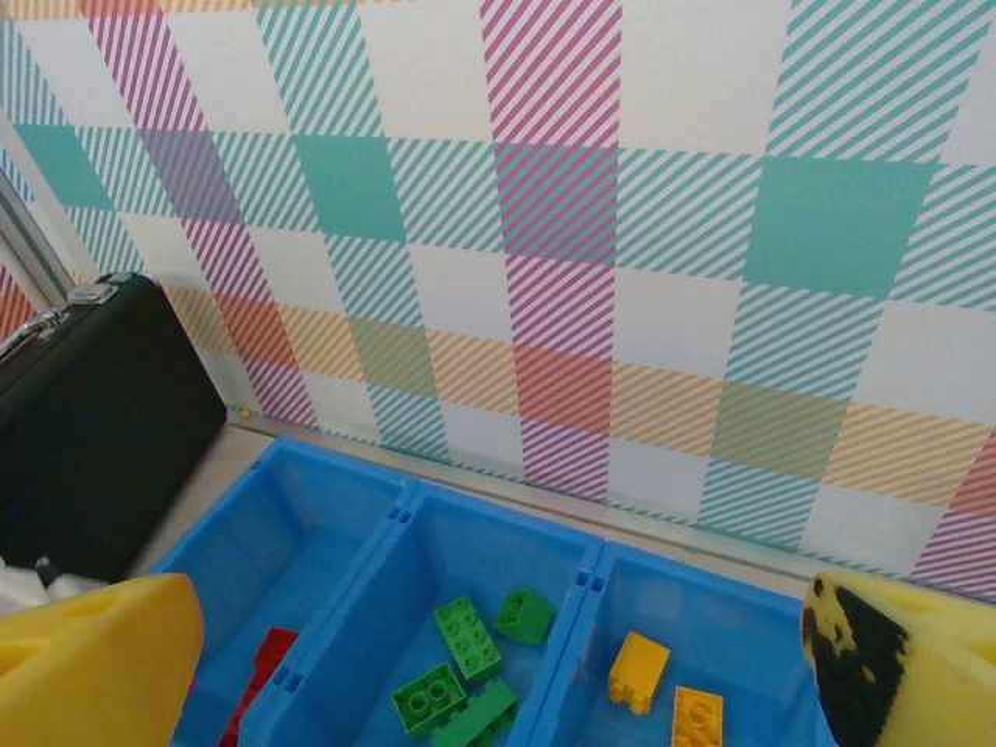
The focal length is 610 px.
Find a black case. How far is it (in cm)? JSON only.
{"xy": [112, 411], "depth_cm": 55.3}
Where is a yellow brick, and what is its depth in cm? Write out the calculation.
Location: (634, 677)
Edges: (625, 702), (650, 640)
Size in the image = sqrt((650 - 625)**2 + (702 - 640)**2) = 67 px
Actual size ~ 4.7 cm
Distance from the camera = focal length * actual size / size in the image = 610 * 4.7 / 67 = 42.8 cm
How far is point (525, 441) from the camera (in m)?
0.608
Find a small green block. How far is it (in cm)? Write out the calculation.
Location: (472, 646)
Edges: (450, 650), (486, 632)
Size in the image = sqrt((486 - 450)**2 + (650 - 632)**2) = 40 px
Actual size ~ 3.1 cm
Distance from the camera = focal length * actual size / size in the image = 610 * 3.1 / 40 = 47.3 cm
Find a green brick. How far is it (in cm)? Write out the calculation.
Location: (523, 621)
Edges: (514, 640), (537, 594)
Size in the image = sqrt((537 - 514)**2 + (640 - 594)**2) = 51 px
Actual size ~ 4.0 cm
Distance from the camera = focal length * actual size / size in the image = 610 * 4.0 / 51 = 47.8 cm
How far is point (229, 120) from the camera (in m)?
0.499
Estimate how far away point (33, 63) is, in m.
0.543
